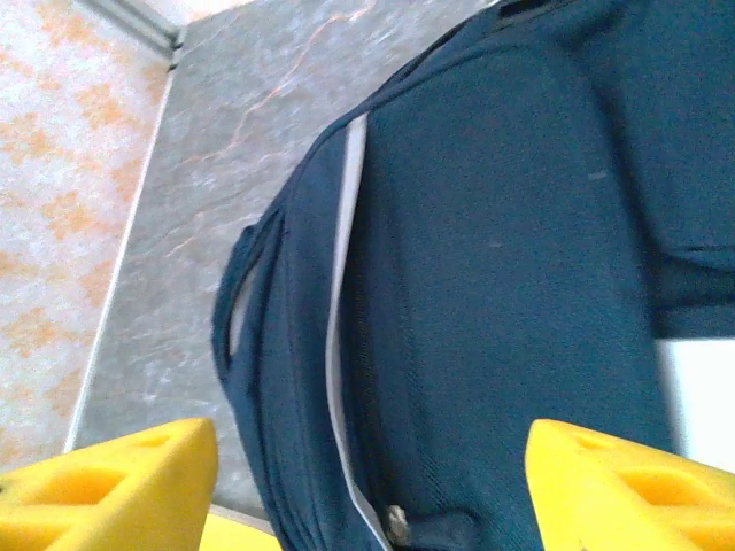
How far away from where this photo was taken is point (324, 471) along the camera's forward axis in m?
0.22

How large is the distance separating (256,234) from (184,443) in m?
0.23

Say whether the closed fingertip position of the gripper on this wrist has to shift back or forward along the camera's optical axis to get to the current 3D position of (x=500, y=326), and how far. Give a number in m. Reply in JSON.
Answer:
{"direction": "forward", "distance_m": 0.098}

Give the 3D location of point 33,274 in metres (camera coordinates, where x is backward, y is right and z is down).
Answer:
(-0.518, -0.394, 0.004)

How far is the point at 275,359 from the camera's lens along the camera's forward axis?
0.25 metres

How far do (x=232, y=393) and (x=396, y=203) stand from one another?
150 mm

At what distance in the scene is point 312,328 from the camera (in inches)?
9.07

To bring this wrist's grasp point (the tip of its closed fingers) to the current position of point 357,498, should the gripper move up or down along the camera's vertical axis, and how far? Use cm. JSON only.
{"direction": "down", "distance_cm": 6.6}

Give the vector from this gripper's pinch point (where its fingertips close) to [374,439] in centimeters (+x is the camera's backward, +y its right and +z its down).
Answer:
(-12.8, 0.1, 4.7)

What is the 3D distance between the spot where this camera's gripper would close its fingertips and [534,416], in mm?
111

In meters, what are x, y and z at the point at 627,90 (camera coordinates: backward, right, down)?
(-0.171, 0.098, -0.070)

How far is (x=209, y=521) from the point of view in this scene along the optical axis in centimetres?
33.0

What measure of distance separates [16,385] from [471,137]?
0.59m

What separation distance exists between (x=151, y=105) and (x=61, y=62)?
10.8cm

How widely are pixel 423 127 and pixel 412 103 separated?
0.02m

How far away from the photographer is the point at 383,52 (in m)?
0.36

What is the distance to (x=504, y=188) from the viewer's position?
197mm

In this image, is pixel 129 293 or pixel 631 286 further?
pixel 129 293

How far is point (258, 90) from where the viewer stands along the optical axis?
0.43m

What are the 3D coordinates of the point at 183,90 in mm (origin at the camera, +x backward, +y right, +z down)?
(-514, -218, -209)

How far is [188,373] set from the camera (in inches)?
15.86

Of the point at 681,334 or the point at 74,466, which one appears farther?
the point at 681,334

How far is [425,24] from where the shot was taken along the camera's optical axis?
33.9 centimetres

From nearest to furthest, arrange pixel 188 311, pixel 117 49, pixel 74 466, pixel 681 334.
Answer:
pixel 74 466
pixel 681 334
pixel 188 311
pixel 117 49

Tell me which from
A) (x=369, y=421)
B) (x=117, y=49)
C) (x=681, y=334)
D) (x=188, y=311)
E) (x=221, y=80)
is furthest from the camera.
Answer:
(x=117, y=49)

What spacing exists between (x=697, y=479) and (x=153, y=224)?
0.52 m
